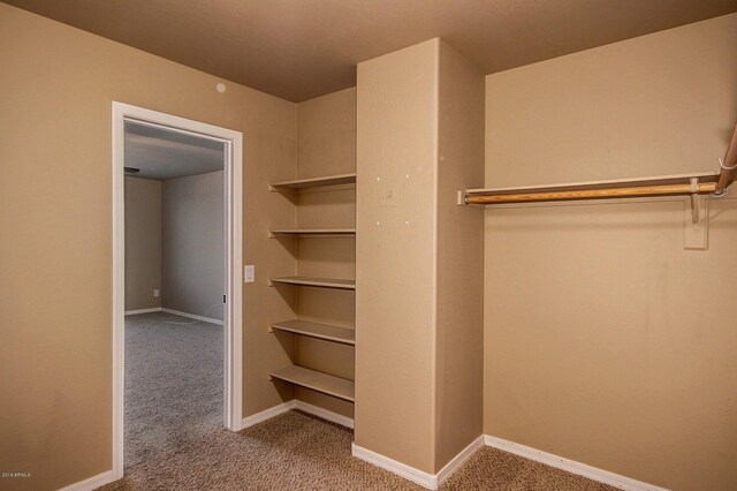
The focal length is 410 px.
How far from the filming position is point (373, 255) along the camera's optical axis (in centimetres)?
261

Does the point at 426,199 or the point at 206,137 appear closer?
the point at 426,199

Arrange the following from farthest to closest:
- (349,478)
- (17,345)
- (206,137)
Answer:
1. (206,137)
2. (349,478)
3. (17,345)

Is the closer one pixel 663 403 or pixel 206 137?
pixel 663 403

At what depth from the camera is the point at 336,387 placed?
2979 mm

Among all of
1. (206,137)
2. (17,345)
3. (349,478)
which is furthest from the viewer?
(206,137)

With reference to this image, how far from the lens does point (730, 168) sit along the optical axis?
5.61 ft

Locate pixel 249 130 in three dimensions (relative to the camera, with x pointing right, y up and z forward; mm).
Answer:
(-898, 864, 3127)

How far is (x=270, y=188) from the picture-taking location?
328 centimetres

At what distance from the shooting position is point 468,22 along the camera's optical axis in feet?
7.02

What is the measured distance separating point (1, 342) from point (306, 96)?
8.10 feet

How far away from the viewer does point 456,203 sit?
2516mm

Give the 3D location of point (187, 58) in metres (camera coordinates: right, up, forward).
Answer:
(-1.14, 1.18, 2.61)

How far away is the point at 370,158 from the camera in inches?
103

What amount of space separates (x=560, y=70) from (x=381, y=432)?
248 centimetres

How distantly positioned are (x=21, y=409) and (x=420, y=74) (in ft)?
8.95

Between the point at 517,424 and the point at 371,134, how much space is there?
211 centimetres

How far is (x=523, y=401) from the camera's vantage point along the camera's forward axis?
2.70m

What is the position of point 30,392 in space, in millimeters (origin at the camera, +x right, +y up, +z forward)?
(-1712, -744, 2102)

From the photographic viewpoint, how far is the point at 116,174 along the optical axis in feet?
7.92

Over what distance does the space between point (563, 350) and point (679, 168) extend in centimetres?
120

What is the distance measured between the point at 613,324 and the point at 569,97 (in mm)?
1366
